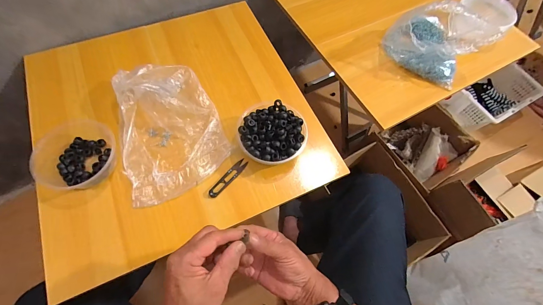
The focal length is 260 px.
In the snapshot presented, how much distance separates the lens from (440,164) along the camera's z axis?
946mm

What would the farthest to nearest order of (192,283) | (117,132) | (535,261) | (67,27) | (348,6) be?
(348,6), (67,27), (117,132), (535,261), (192,283)

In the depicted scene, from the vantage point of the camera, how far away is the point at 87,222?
0.489m

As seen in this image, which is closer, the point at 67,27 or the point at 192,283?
the point at 192,283

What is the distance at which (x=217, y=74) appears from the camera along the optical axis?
0.649 m

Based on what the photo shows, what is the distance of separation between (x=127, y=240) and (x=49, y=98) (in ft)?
1.318

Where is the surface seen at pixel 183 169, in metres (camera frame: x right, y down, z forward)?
(-0.183, 0.035, 0.534)

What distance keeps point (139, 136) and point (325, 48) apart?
51.9cm

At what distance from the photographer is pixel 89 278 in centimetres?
44.3

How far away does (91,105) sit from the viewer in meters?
0.600

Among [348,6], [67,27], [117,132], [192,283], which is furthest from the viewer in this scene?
[348,6]

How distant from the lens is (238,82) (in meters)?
0.641

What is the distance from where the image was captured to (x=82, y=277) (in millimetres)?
443

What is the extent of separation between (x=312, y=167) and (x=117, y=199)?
1.315 feet

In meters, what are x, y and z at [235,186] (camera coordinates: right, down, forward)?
(-0.074, 0.070, 0.527)

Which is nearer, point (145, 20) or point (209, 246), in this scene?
point (209, 246)

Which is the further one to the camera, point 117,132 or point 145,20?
point 145,20

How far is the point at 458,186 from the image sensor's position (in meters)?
0.723

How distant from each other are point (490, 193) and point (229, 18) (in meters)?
0.957

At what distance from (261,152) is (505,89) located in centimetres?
141.4

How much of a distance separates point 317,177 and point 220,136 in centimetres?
23.1

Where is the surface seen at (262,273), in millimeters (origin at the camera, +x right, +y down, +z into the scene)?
(-13, 185, 390)

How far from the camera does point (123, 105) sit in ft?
1.792
